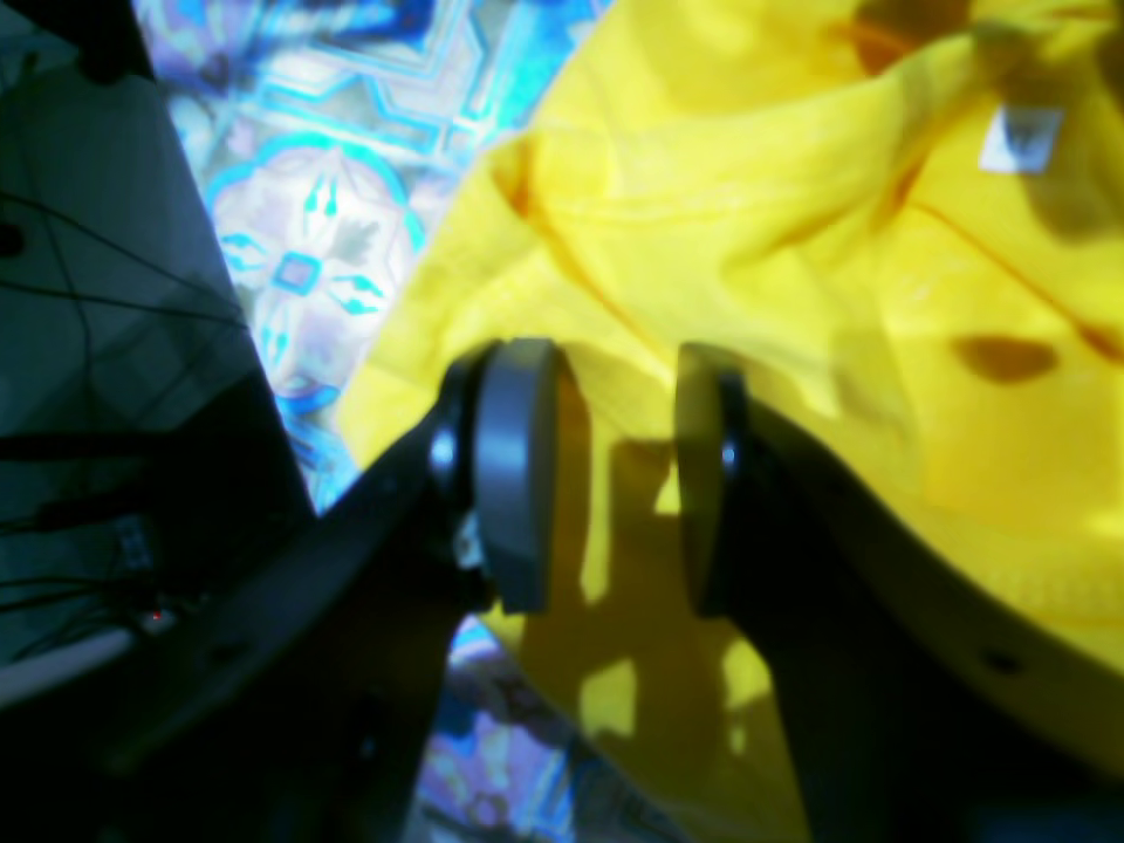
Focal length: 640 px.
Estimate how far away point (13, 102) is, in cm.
117.4
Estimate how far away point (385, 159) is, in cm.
18.7
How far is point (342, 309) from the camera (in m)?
0.19
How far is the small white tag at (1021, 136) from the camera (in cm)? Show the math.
Real size: about 1.4 cm
Opposite edges: (1018, 174), (1024, 107)
Size in the image = sqrt((1024 - 1018)^2 + (174 - 107)^2) = 67 px
Distance = focal length * real size / size in the image = 640 * 1.4 / 67 = 13.4 cm
